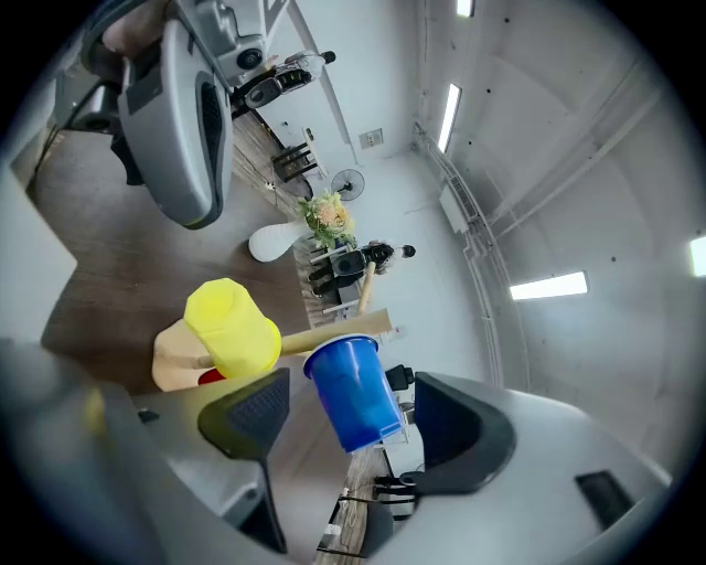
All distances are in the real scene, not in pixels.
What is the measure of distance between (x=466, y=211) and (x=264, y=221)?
3.02m

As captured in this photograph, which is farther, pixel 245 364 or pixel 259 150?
pixel 259 150

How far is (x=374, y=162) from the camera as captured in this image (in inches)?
138.56

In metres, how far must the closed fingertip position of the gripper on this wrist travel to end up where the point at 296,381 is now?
0.46

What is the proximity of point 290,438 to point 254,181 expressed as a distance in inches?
94.35

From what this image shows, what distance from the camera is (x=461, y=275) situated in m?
2.94

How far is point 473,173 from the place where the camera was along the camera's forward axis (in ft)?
7.43

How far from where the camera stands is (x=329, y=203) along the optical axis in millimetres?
383

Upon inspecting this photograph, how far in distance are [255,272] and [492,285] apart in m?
3.67

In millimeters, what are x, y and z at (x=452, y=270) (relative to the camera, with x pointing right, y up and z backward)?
(1986, 369, -2991)

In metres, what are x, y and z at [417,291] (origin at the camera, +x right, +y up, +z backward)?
(1.262, -0.045, -3.096)

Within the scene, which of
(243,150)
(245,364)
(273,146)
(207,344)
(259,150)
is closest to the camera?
(207,344)

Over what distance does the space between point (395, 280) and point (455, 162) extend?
2726 millimetres

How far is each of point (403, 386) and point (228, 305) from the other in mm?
3363

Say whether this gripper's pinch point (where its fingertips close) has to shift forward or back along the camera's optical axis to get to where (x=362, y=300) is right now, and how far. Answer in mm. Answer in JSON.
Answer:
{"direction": "forward", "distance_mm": 61}

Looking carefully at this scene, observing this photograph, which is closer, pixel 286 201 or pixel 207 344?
pixel 207 344

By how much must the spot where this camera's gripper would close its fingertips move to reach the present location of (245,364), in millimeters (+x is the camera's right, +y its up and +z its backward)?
(-79, -7, -8)

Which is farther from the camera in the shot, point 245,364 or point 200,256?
point 200,256

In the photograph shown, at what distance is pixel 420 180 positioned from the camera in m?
3.27

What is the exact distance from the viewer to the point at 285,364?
17.52 inches

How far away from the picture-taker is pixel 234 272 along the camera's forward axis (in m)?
0.37

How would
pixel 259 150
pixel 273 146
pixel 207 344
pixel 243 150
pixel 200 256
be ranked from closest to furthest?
pixel 207 344 < pixel 200 256 < pixel 243 150 < pixel 259 150 < pixel 273 146

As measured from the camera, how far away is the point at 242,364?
11.2 cm

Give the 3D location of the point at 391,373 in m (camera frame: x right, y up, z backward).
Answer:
(0.716, -1.546, -2.845)

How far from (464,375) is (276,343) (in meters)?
3.81

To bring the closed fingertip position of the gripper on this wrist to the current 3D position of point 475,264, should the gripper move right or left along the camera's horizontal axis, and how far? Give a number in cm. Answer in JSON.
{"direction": "right", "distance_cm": 211.1}

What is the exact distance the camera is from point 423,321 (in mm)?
3010
